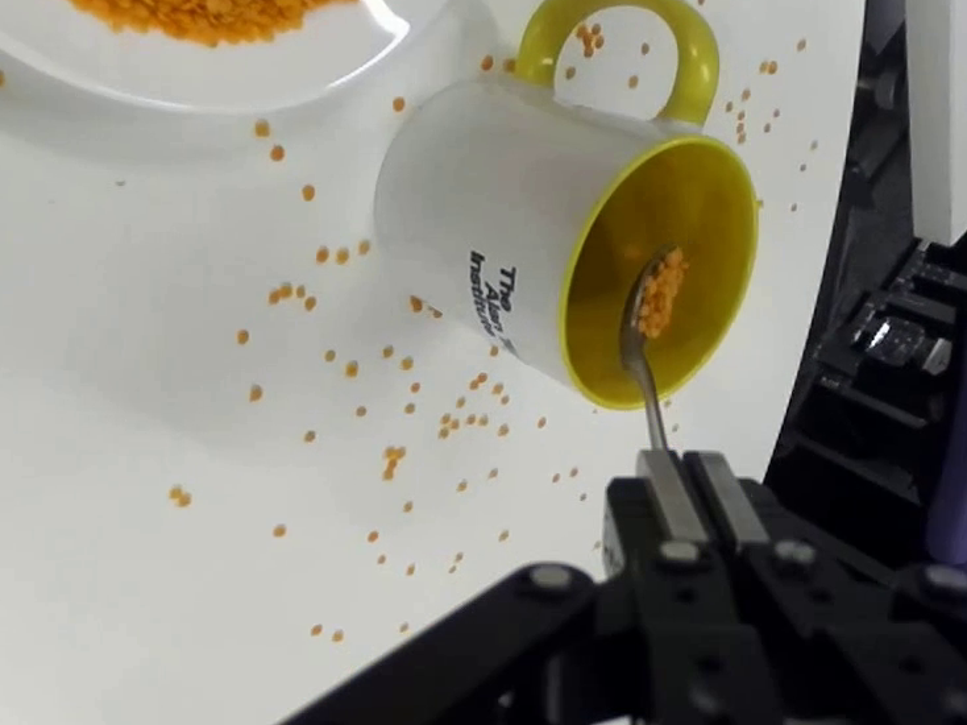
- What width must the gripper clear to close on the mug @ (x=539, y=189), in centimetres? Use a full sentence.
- The true width of the mug @ (x=539, y=189) is 11.1 centimetres.
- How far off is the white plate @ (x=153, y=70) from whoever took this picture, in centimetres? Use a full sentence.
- Seen from the camera, the white plate @ (x=153, y=70) lies at a depth of 22.3 centimetres.
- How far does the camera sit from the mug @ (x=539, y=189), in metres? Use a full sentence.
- The camera sees the mug @ (x=539, y=189) at a depth of 0.243 metres.
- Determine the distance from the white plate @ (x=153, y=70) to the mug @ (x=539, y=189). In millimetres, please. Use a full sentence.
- As the crow flies, the white plate @ (x=153, y=70) to the mug @ (x=539, y=189) is 101 millimetres.
